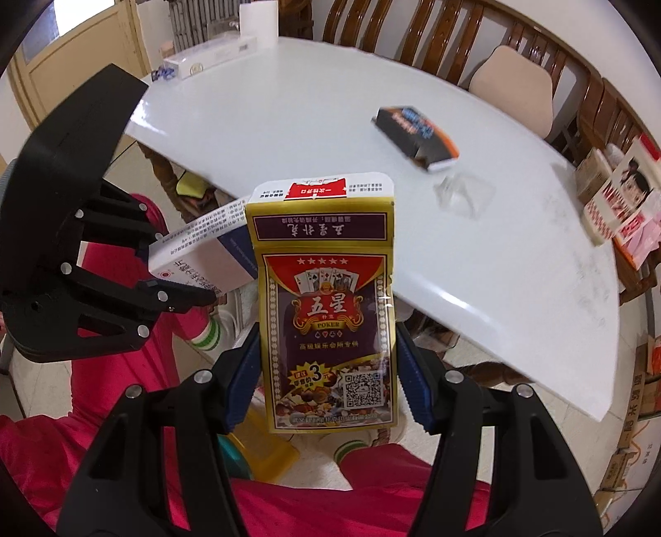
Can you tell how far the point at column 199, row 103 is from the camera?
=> Roughly 28.5cm.
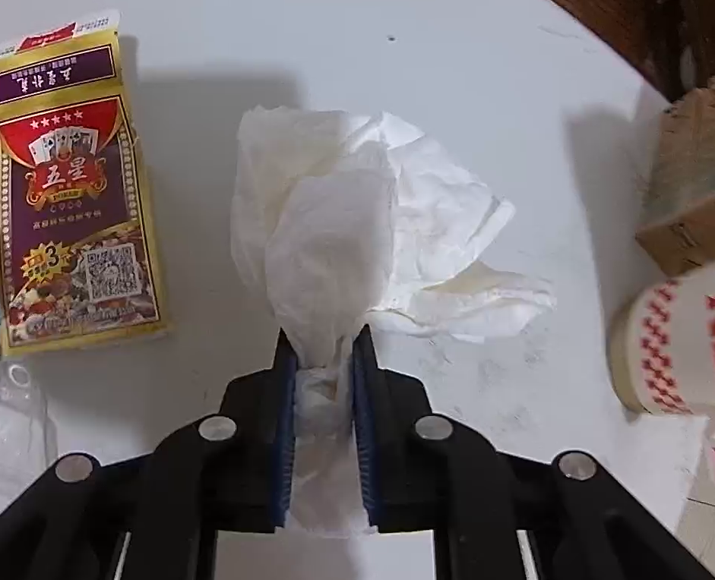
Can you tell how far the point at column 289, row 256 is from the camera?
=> Roughly 10.4cm.
